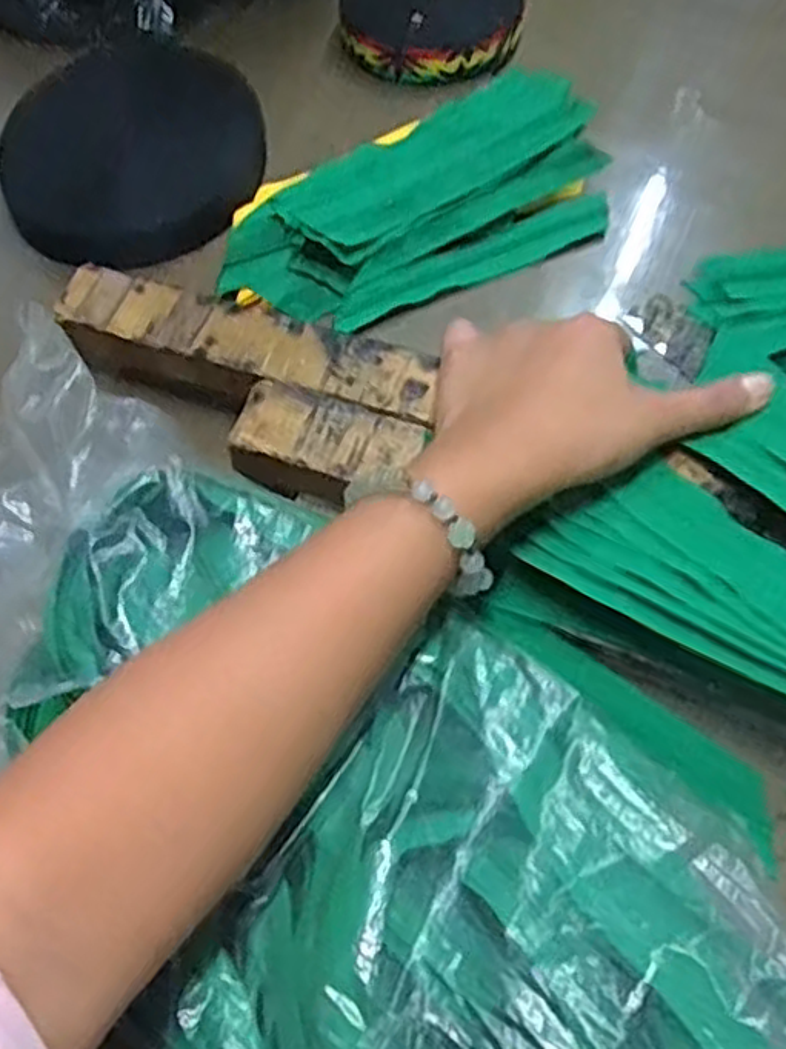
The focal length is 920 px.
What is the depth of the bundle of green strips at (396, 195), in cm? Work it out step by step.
Opposite edges: (217, 285), (590, 121)
Physical size ≈ 21.5 cm
Size in pixels = √((590 − 217)² + (285 − 121)²) = 407 px
Depth = focal length × physical size / size in pixels = 920 × 21.5 / 407 = 48.6 cm
